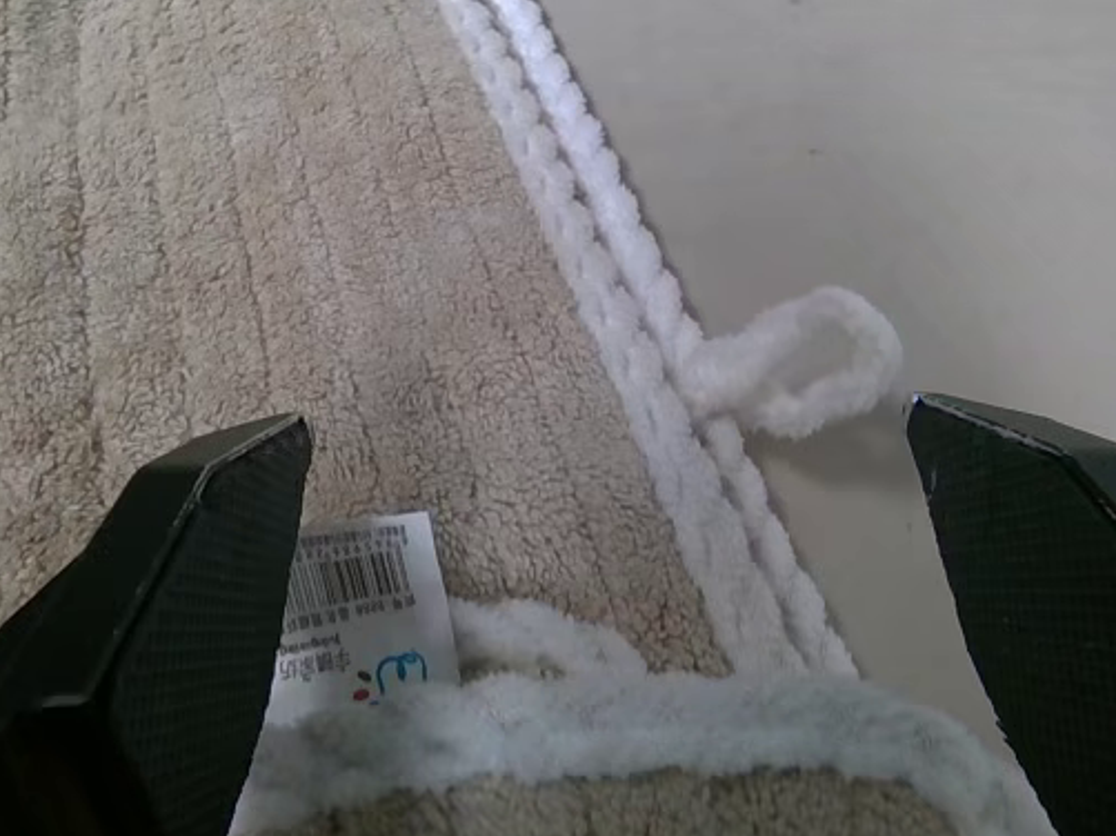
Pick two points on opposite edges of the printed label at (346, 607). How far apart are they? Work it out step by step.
Physical span: about 2.2 cm
Endpoints: (331, 526), (365, 703)
Span in pixels = sqrt((365 - 331)^2 + (703 - 526)^2) = 180 px
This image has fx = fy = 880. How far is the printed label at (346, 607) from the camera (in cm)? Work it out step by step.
Depth = focal length * physical span / span in pixels = 880 * 2.2 / 180 = 10.8 cm
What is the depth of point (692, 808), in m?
0.095
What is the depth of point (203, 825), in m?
0.069
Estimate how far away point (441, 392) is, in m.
0.132
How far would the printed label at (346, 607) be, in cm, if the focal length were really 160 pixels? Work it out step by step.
Depth = focal length * physical span / span in pixels = 160 * 2.2 / 180 = 2.0 cm
